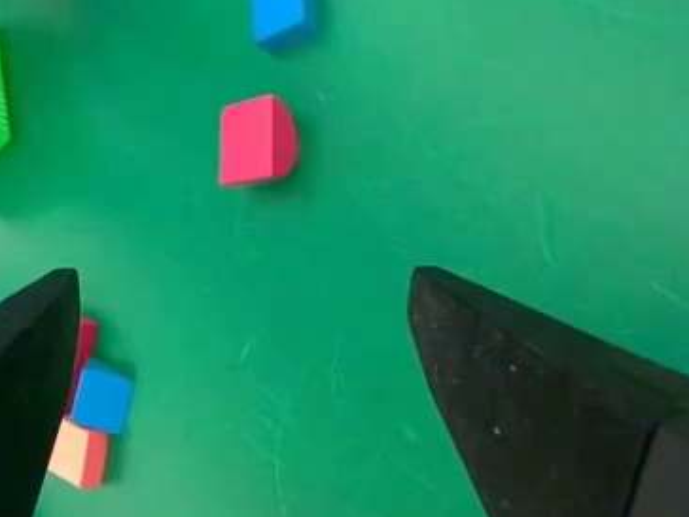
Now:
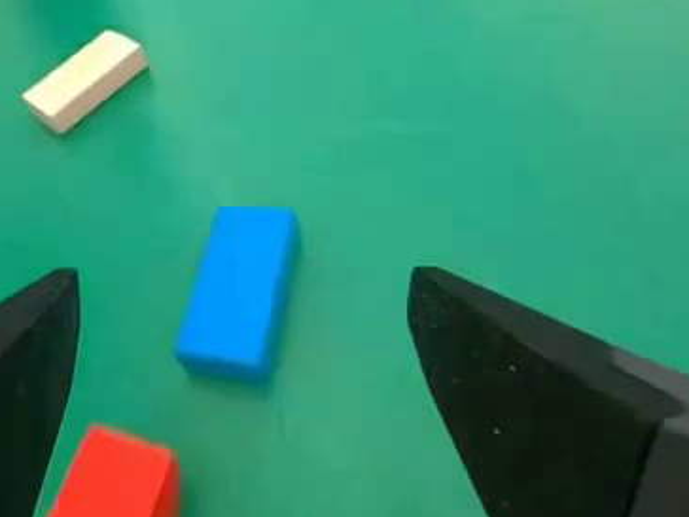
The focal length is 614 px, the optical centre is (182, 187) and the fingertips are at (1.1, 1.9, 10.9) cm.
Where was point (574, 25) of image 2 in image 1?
out of view
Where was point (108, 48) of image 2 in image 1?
out of view
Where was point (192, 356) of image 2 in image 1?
[264, 39]
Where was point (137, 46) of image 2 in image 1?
out of view
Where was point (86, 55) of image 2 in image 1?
out of view
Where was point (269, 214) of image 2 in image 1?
out of view
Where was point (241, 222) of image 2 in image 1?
out of view
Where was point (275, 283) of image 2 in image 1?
out of view
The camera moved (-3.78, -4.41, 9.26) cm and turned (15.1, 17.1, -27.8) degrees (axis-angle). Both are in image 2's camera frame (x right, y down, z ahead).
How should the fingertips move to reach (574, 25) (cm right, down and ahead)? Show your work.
In image 1: out of view, so can't triangulate
Depth by eye ≈ 26.0 cm
Right of the camera ≈ 16.8 cm
Down from the camera ≈ -7.0 cm
Offset = (right, down, depth) − fingertips = (16.8, -7.0, 26.0) − (1.1, 1.9, 10.9) = (15.7, -8.9, 15.1) cm
Is that point where the fingertips would close? no
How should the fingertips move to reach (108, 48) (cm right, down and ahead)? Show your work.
In image 1: out of view, so can't triangulate
Depth by eye ≈ 32.4 cm
Right of the camera = (x − centre x) × depth / focal length = (108 − 182) × 32.4 / 614 = -3.9 cm
Down from the camera = (y − centre y) × depth / focal length = (48 − 187) × 32.4 / 614 = -7.3 cm
Offset = (right, down, depth) − fingertips = (-3.9, -7.3, 32.4) − (1.1, 1.9, 10.9) = (-5.0, -9.2, 21.5) cm
Is that point where the fingertips would close? no
